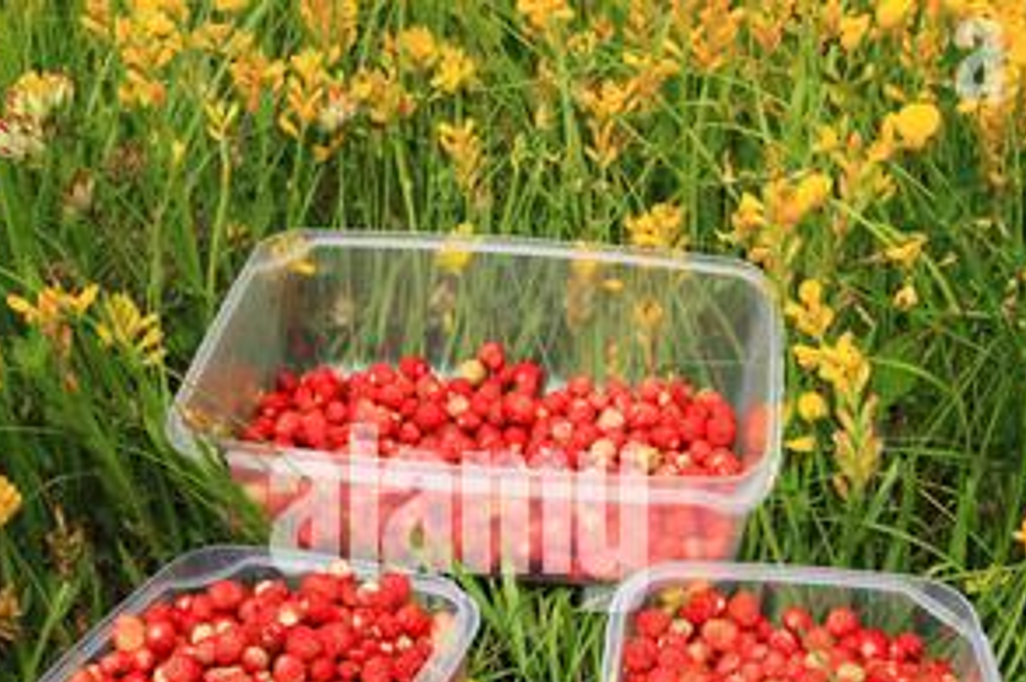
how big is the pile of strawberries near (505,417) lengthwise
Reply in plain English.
End to end, the pile of strawberries near (505,417) spans about 185 millimetres.
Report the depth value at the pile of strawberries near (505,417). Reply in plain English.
From the lens, the pile of strawberries near (505,417) is about 873 millimetres away.
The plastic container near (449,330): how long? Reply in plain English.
The estimated length of the plastic container near (449,330) is 233 millimetres.
